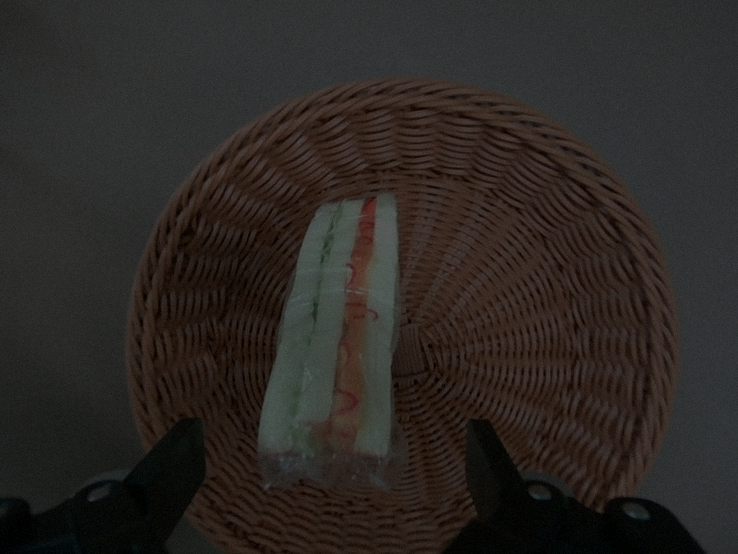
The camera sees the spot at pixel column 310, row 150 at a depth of 24.3 cm.
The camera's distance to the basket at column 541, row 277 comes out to 27.1 cm.
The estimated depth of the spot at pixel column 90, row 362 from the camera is 29.5 cm.
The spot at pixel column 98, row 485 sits 10.8 cm from the camera.
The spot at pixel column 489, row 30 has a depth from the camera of 26.4 cm.
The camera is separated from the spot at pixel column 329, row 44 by 26.7 cm.
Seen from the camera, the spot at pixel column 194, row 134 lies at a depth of 27.5 cm.
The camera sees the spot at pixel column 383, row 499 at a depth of 28.8 cm.
